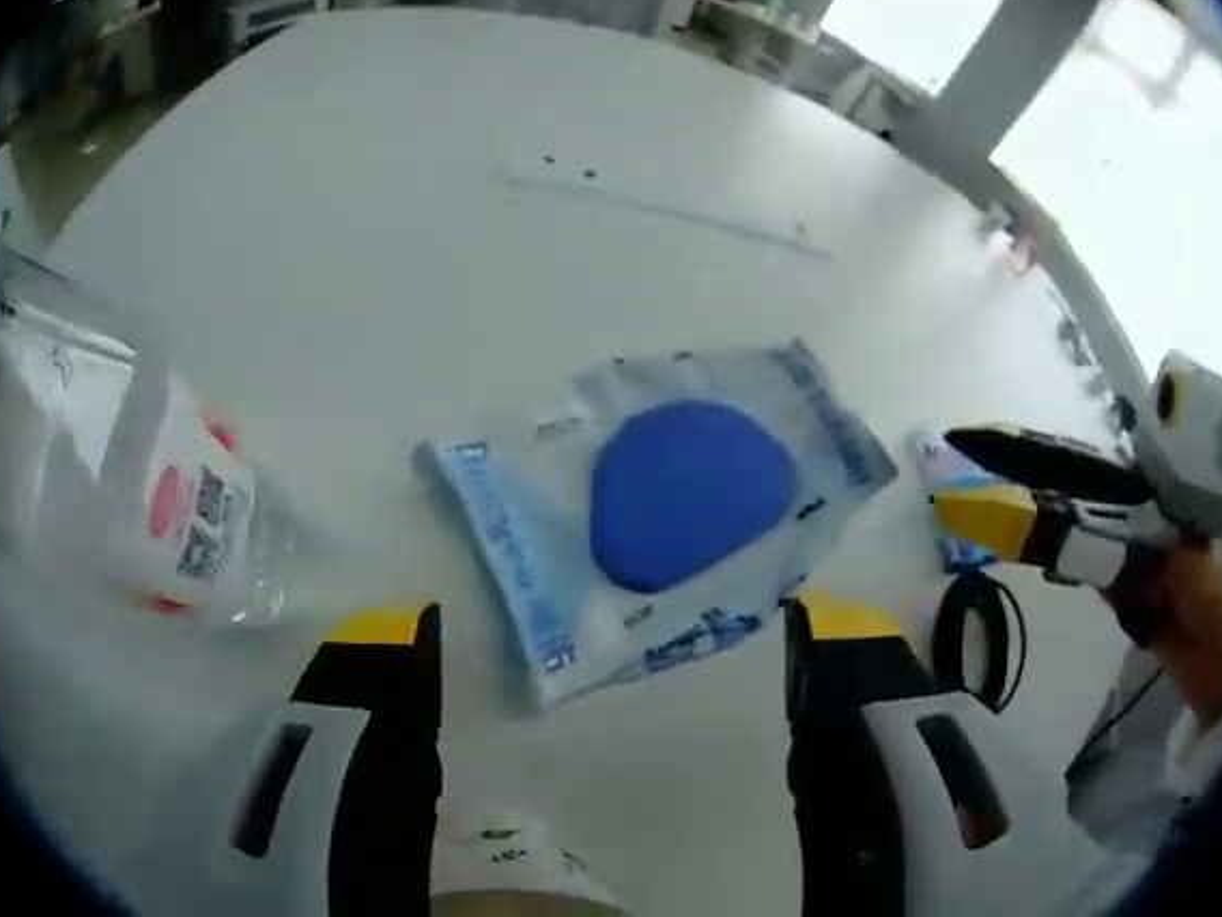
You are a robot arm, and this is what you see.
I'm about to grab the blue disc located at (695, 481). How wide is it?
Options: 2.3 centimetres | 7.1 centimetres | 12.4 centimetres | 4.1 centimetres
7.1 centimetres

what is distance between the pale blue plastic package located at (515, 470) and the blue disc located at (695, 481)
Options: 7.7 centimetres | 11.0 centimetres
7.7 centimetres

